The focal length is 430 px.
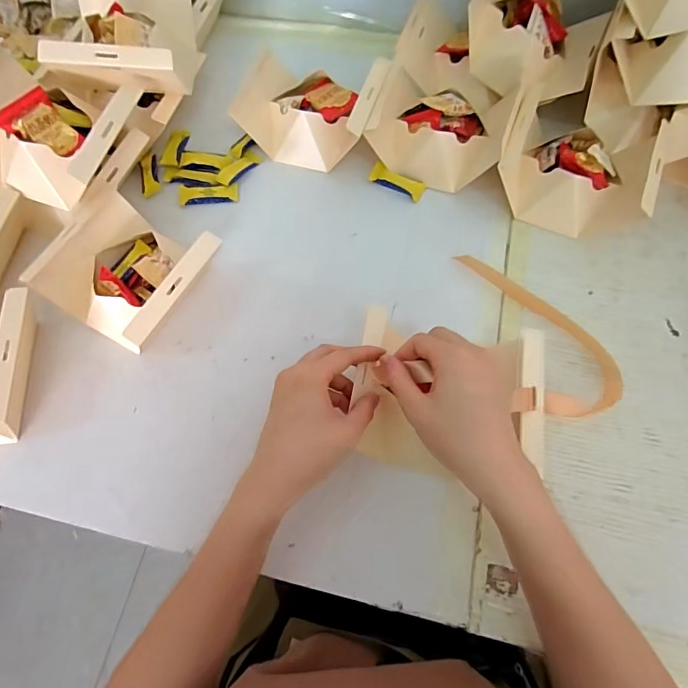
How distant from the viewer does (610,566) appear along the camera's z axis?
1.200 ft

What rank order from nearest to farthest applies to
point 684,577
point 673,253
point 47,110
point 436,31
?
point 684,577, point 47,110, point 673,253, point 436,31

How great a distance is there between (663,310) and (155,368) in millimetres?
525

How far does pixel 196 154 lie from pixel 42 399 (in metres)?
0.325

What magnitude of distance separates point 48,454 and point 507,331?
18.15 inches

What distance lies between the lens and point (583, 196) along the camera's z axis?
45.9 centimetres

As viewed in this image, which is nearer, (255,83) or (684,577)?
(684,577)

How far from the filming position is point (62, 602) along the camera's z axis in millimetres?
999

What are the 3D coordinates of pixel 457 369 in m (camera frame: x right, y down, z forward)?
(0.080, 0.018, 0.305)

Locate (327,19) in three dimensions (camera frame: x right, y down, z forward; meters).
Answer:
(-0.023, -0.468, 0.626)

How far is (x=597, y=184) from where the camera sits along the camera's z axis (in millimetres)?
453

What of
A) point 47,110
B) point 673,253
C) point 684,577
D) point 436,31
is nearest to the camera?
point 684,577

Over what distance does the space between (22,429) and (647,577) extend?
0.578m

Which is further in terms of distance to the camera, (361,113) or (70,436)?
(361,113)

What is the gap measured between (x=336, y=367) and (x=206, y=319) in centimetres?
18.9

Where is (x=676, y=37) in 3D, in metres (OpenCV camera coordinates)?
(0.323, -0.298, 0.421)

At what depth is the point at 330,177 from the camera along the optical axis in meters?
0.522

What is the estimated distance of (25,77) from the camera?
46.6 centimetres

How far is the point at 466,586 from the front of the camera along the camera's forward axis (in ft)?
1.192

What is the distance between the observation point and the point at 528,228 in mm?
490

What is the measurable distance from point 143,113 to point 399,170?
1.019 ft

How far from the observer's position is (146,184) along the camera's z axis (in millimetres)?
513

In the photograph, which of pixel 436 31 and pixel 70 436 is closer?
pixel 70 436
